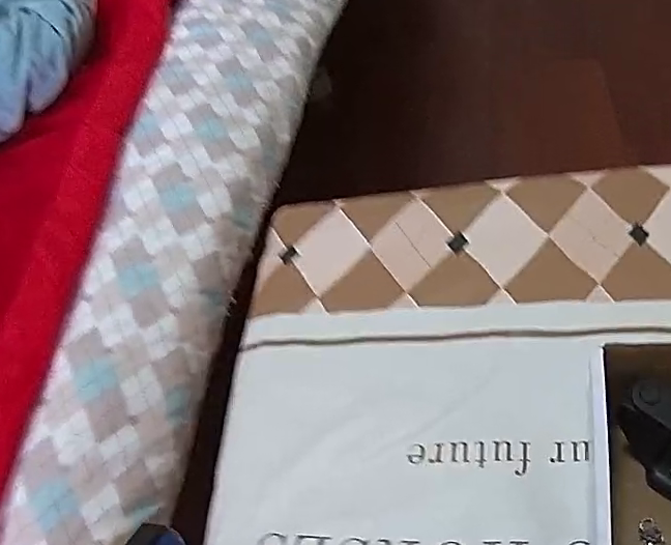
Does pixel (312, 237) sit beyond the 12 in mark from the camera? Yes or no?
yes
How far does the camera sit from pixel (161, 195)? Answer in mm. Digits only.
531
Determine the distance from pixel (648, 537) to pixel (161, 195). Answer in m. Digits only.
0.448
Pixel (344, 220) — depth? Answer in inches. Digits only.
18.3
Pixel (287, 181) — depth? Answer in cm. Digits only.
125.2
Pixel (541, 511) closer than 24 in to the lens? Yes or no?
yes
